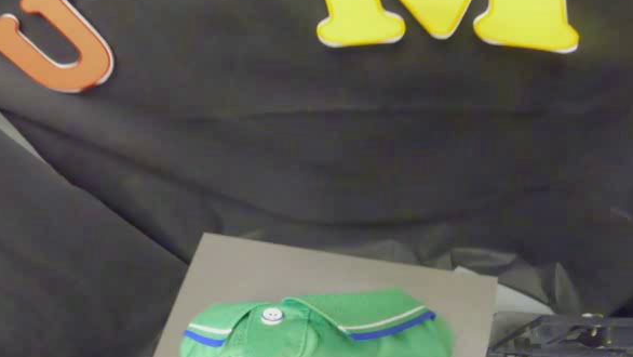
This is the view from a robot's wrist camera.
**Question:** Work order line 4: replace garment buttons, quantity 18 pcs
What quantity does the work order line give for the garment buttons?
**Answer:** 18 pcs

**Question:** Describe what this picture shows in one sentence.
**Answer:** A green garment with blue and white trim and a white button lies on a grey board, with black fabric behind it and large orange and yellow letters at the top.

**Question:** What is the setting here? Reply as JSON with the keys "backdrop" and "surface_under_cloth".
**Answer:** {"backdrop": "black fabric", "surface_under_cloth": "flat grey board"}

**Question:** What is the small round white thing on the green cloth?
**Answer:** A button

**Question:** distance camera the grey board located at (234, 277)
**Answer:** 38.0 cm

